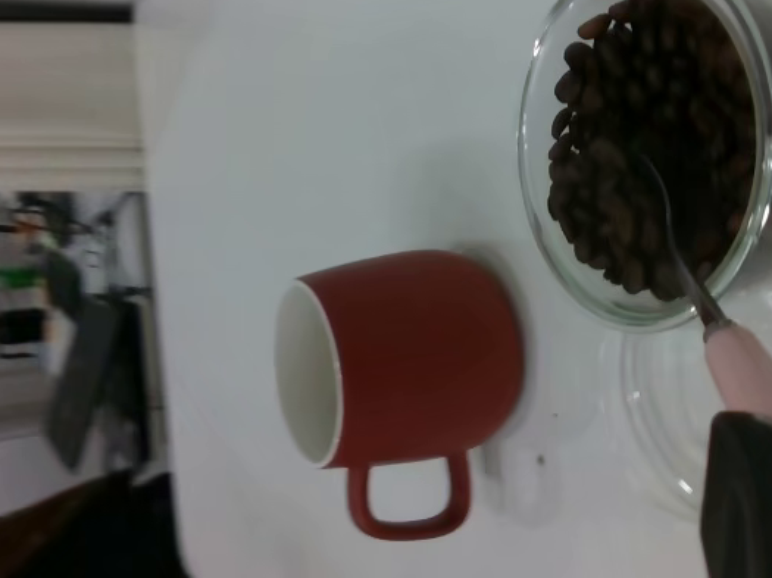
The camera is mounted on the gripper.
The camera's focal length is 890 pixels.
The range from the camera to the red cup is 348 millimeters.
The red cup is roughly 106 millimeters across.
